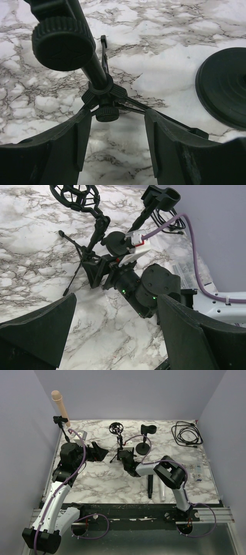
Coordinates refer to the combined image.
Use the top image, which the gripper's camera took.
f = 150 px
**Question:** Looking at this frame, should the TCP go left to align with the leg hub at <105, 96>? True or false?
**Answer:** True

